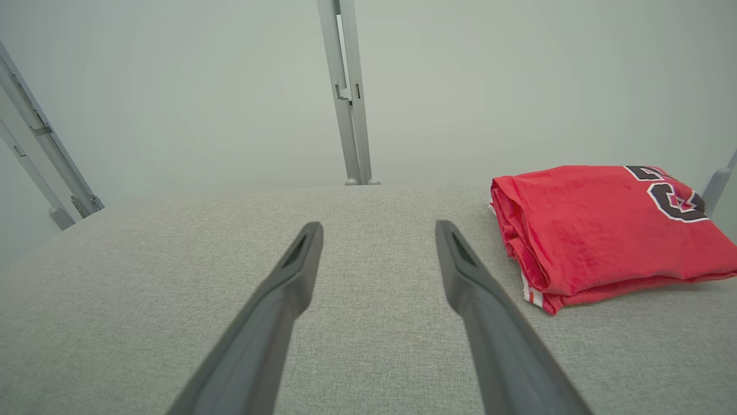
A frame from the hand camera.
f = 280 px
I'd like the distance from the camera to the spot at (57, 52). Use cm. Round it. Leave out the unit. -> 78
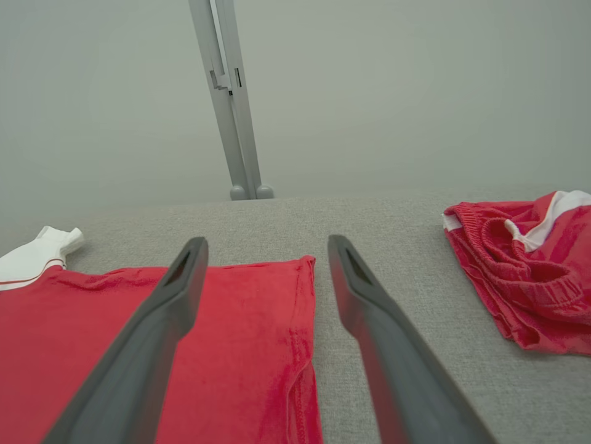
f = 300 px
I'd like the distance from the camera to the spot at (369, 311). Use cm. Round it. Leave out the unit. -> 8
